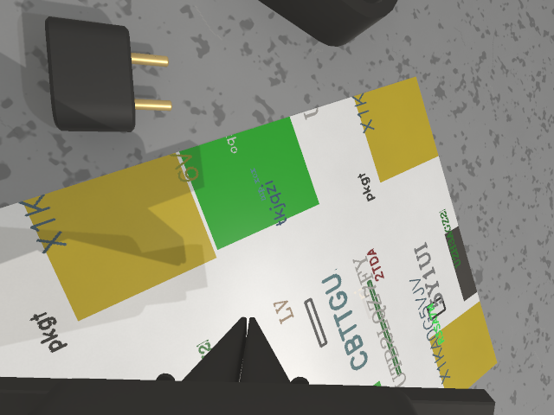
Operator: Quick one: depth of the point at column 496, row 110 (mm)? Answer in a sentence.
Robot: The point at column 496, row 110 sits about 265 millimeters away.
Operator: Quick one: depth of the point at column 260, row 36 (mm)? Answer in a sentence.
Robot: The point at column 260, row 36 sits about 187 millimeters away.
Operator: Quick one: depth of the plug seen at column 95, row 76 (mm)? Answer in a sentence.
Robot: The plug seen at column 95, row 76 sits about 135 millimeters away.
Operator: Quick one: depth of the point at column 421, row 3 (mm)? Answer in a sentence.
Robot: The point at column 421, row 3 sits about 234 millimeters away.
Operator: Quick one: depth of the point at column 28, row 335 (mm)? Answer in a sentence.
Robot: The point at column 28, row 335 sits about 143 millimeters away.
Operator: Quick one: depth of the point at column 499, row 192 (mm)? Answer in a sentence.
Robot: The point at column 499, row 192 sits about 265 millimeters away.
